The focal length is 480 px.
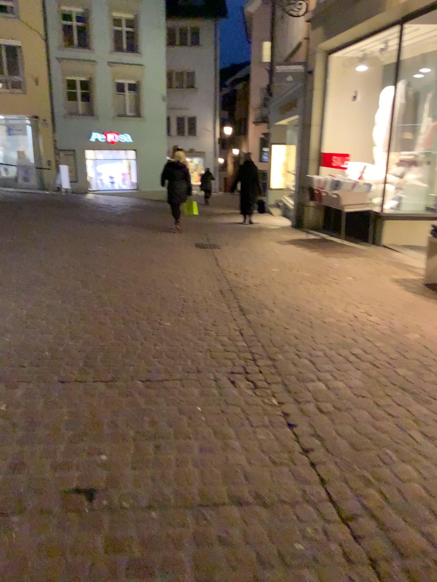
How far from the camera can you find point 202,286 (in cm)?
482

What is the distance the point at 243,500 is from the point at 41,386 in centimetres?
134

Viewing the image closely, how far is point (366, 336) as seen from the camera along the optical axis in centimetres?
355

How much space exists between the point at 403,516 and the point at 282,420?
0.76m

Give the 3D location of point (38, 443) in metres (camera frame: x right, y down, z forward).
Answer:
(-0.79, 0.70, 2.13)

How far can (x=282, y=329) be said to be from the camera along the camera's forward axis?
3.70 m

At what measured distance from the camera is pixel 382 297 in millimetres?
4453

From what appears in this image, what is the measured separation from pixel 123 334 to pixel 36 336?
59 cm

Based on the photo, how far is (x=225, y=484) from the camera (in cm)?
194

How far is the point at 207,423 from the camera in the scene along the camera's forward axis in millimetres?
2383

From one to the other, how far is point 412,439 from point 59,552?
161 cm

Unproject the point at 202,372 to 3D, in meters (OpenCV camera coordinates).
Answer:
(-0.09, 0.54, 2.93)

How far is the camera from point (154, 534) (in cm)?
166

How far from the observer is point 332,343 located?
3430mm

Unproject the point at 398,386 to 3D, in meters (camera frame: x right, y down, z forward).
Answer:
(1.05, 0.59, 2.80)

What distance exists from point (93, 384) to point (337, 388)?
139cm

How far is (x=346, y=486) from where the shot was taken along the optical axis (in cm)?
196

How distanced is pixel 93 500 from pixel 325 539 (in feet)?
2.81
